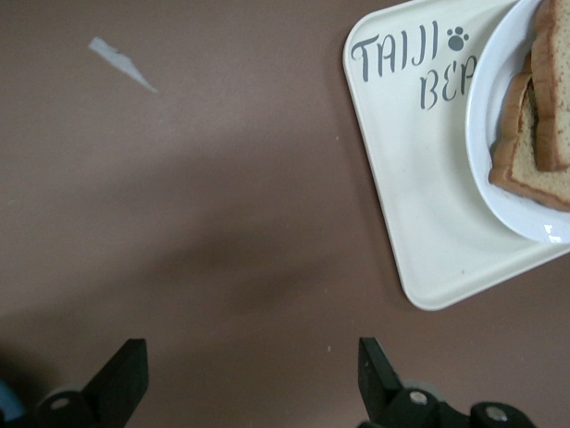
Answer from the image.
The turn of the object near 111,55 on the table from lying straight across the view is 35 deg.
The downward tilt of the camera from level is 74 deg.
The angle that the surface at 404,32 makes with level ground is 2 deg.
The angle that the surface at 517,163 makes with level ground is 12 deg.
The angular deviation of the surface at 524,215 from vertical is 70 deg.
